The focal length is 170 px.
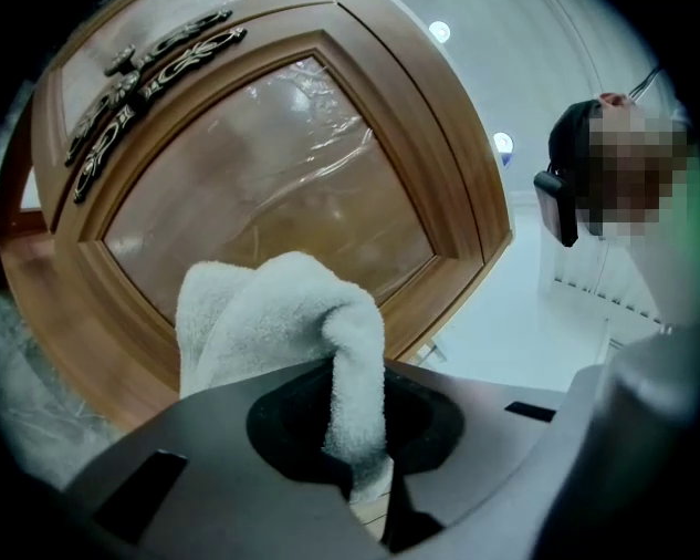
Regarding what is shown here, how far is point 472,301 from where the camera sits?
9.039 feet

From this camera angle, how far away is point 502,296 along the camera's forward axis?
2.42 m

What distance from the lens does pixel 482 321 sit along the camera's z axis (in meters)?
2.41

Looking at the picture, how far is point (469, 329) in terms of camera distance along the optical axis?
247.5 cm
